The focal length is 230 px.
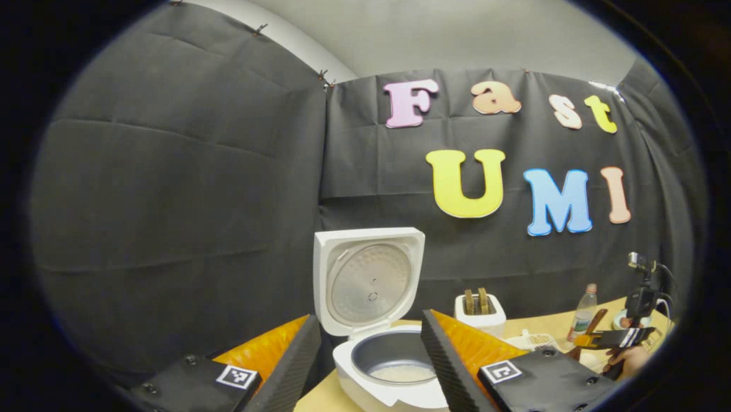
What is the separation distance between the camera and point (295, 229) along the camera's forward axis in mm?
956

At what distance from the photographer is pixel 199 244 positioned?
0.546 metres

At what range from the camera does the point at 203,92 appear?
1.777 ft

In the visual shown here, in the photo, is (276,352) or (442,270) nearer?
(276,352)

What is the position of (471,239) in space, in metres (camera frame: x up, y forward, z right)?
(-0.146, 0.833, 0.426)

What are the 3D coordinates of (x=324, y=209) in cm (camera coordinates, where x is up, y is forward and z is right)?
(-1.7, 109.3, -19.7)

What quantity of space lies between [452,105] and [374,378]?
1.208 meters

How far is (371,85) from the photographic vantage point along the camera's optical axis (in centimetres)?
119.4

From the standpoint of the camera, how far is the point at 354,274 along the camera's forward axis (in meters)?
0.426

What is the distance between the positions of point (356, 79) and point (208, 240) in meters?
1.316

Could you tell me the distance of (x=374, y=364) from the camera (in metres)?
0.400

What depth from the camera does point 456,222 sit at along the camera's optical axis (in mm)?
867

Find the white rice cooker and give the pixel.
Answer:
[398,398]

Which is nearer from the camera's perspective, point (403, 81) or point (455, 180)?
point (455, 180)

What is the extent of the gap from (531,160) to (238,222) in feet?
3.930

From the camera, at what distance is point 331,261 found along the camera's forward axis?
392 millimetres

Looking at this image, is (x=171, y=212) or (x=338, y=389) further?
(x=171, y=212)

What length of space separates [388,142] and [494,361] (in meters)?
1.081
